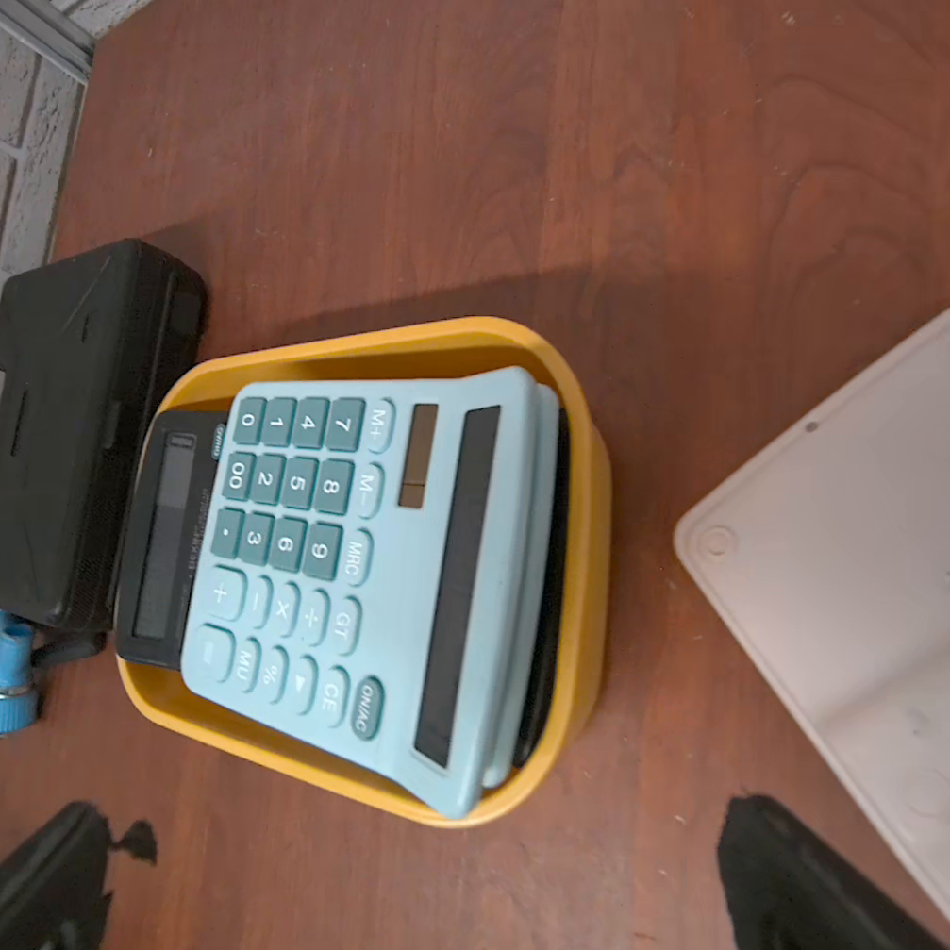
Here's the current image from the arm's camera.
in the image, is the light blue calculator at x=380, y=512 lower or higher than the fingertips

In the image, the light blue calculator at x=380, y=512 appears higher than the fingertips.

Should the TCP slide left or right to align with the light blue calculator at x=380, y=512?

The light blue calculator at x=380, y=512? left.

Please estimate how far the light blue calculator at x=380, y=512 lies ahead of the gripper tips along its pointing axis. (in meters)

Around 0.125 meters forward.

